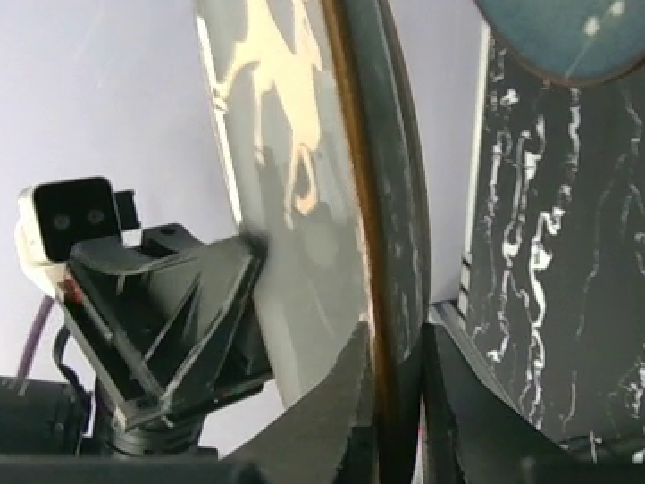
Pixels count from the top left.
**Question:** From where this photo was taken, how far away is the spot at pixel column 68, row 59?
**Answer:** 51.3 centimetres.

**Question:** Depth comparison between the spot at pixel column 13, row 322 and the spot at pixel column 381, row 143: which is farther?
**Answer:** The spot at pixel column 13, row 322.

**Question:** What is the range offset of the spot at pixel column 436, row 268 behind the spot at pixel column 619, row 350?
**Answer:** 30.4 centimetres.

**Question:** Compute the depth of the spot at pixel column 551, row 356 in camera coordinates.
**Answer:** 45.7 centimetres.

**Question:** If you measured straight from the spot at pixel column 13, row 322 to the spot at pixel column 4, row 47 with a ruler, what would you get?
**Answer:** 23.4 centimetres.

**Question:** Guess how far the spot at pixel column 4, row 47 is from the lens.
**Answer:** 50.1 centimetres.

